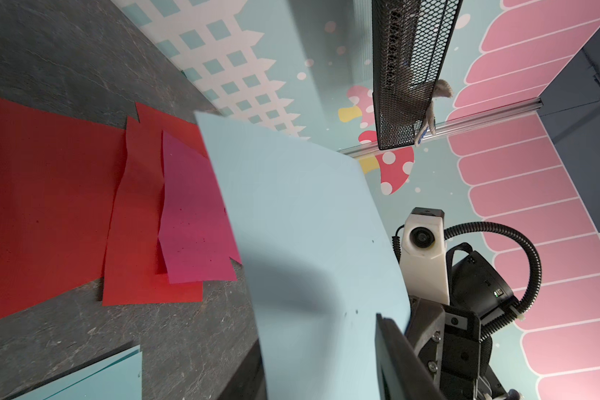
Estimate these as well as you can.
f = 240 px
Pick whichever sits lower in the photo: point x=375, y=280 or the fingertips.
the fingertips
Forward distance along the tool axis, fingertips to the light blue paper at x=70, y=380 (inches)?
2.0 in
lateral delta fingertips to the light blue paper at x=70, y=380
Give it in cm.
left 20.6 cm
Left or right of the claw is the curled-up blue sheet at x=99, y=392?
left
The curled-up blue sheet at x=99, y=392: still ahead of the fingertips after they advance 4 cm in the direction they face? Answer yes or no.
yes
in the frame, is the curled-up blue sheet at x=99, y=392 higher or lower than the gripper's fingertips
lower
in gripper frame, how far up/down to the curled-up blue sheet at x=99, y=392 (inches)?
down 5.7 in
